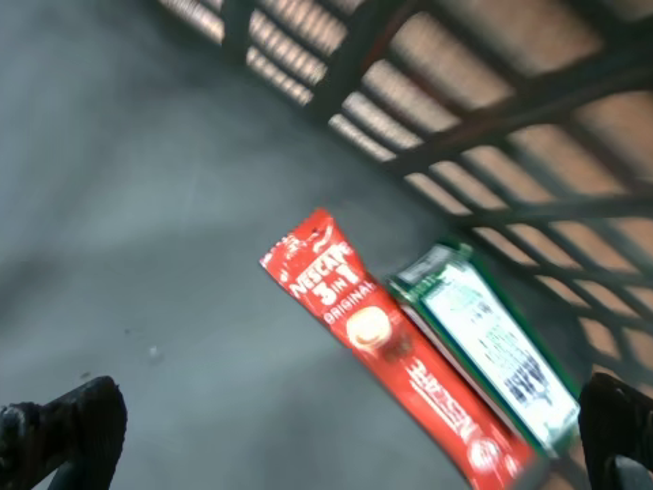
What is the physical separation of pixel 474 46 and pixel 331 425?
16.6 cm

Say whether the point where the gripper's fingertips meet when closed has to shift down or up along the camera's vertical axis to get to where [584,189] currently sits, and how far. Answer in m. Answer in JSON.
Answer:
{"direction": "up", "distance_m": 0.048}

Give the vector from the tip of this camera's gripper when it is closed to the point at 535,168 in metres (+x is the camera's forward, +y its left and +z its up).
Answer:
(0.016, -0.049, 0.054)

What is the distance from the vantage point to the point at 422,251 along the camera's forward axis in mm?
193

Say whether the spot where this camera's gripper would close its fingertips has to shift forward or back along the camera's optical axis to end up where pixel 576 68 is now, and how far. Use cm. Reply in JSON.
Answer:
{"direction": "back", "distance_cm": 2.1}

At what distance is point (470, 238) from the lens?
7.46 inches

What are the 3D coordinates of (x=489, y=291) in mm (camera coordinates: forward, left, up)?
(173, -65, -19)

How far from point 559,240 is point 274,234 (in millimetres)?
108

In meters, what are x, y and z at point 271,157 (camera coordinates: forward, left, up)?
(0.182, 0.022, 0.036)

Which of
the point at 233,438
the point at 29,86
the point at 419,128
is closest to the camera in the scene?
the point at 419,128

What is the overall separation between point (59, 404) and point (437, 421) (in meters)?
0.16

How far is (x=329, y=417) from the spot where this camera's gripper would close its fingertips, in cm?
11.0

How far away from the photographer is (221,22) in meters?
0.14

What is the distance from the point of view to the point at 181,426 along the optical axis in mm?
189

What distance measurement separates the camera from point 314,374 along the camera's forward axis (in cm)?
19.4

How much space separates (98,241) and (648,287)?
0.644 ft

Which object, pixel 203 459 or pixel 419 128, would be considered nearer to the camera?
pixel 419 128

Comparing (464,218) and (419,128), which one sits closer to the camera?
(419,128)

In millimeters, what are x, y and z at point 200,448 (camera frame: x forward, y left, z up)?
(190, 53, -87)

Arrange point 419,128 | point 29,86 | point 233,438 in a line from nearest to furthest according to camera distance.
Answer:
point 419,128
point 29,86
point 233,438

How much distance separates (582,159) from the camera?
9.5 cm

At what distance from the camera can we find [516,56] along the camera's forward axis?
80mm

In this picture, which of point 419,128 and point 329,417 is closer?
point 419,128

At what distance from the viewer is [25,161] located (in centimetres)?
17.4

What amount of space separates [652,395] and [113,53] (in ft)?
0.83

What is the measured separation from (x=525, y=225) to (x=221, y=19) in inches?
4.74

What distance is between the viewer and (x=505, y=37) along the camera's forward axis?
78 mm
